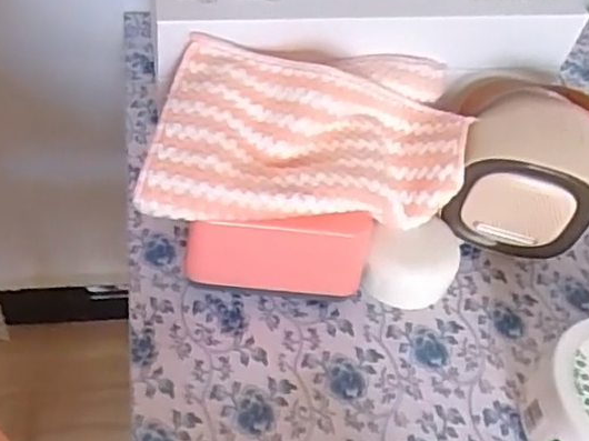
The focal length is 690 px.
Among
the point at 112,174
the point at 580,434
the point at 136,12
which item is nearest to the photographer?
the point at 580,434

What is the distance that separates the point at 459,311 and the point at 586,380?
0.098 meters

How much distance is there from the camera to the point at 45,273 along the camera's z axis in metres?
0.968

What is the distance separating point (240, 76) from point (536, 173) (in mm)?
195

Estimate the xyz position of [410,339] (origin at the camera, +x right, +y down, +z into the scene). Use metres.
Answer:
(0.074, 0.076, 0.464)

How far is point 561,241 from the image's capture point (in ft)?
1.584

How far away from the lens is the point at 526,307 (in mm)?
495

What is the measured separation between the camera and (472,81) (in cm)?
49.4

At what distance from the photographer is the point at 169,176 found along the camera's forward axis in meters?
0.392

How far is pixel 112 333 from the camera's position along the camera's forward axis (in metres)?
1.063

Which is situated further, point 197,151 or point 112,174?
point 112,174

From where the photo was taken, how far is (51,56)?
0.687 m

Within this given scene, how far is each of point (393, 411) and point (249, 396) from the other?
0.286 feet

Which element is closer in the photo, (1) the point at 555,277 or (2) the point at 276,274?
(2) the point at 276,274

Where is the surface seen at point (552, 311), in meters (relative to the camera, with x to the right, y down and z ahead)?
(0.174, 0.061, 0.497)

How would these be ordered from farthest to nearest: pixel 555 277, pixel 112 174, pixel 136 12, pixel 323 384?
pixel 112 174
pixel 136 12
pixel 555 277
pixel 323 384

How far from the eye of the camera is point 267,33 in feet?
1.438

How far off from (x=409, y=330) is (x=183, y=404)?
0.156 m

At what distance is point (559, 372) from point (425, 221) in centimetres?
12.3

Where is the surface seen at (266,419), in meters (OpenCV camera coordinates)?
(-0.018, 0.117, 0.415)

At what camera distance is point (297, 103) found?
427 mm

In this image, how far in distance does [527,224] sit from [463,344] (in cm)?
9.0
